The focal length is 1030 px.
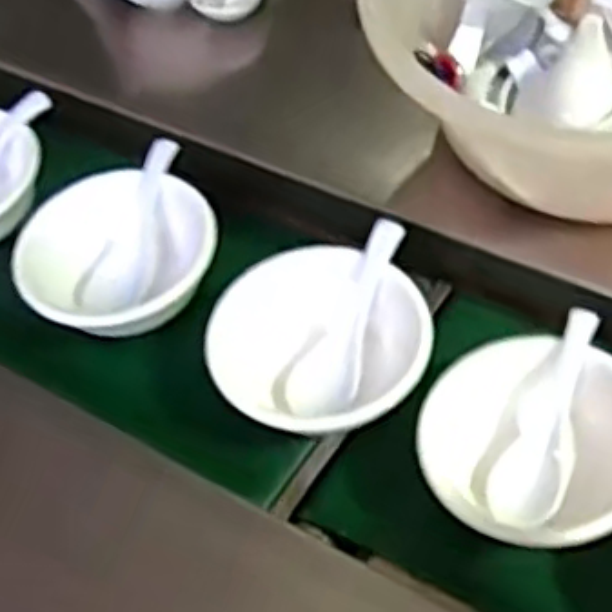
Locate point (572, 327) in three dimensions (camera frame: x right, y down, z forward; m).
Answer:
(0.132, 0.011, 0.508)

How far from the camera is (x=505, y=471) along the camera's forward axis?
49.7cm

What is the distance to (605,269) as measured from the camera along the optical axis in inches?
23.48

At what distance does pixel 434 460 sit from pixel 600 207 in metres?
0.164

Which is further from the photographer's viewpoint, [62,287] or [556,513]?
[62,287]

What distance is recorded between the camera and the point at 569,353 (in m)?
0.504

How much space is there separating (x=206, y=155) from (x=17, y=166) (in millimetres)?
135

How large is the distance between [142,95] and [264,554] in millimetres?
391

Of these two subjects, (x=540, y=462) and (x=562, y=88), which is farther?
(x=562, y=88)

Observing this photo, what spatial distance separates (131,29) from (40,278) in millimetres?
246

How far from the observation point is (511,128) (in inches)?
21.60

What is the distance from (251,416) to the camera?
0.537 metres

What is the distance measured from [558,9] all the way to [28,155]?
0.342m

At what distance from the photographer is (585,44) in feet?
1.882

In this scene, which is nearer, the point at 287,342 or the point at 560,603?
the point at 560,603

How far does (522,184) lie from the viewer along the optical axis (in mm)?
551

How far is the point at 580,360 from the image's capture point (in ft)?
1.645

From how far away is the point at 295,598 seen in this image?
461mm

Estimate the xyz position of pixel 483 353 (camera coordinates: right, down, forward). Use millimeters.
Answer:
(89, 24, 514)

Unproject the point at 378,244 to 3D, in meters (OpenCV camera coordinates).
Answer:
(0.040, -0.032, 0.562)

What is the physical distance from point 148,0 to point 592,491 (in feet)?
1.557
